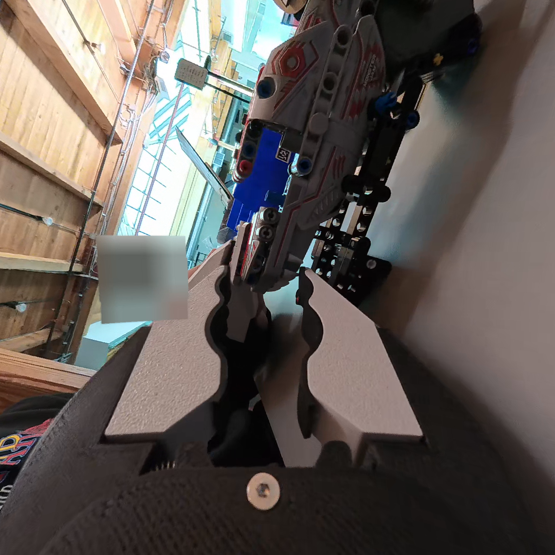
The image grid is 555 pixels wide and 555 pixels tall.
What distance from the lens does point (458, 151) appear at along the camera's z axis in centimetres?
13.3

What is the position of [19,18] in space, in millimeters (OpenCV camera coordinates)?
(-2614, -2587, 2905)

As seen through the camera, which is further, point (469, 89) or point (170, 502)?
point (469, 89)

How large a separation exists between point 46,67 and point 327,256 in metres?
4.969

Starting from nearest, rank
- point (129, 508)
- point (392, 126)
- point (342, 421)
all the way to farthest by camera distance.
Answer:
point (129, 508), point (342, 421), point (392, 126)

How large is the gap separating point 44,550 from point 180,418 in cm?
2.8

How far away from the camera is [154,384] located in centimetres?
7.0

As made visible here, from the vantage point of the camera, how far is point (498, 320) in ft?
0.288

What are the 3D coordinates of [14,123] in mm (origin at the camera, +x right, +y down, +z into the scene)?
(-3003, -1722, 3197)

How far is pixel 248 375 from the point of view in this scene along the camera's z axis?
1.097 feet

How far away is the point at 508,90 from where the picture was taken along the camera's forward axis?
0.117 m

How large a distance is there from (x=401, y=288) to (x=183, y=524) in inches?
4.88

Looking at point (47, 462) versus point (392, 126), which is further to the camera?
point (392, 126)

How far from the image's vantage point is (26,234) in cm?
382.0

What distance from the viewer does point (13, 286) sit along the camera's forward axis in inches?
149.50

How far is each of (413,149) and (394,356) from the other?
13.7cm

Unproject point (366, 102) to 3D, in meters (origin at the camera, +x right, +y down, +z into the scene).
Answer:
(0.038, -0.074, 0.130)

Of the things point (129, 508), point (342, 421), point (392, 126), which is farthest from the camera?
point (392, 126)

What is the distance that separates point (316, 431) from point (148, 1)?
729.5cm

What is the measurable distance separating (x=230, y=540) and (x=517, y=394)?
79 millimetres

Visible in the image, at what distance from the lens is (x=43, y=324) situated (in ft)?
15.143

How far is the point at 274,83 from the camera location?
12.2 centimetres
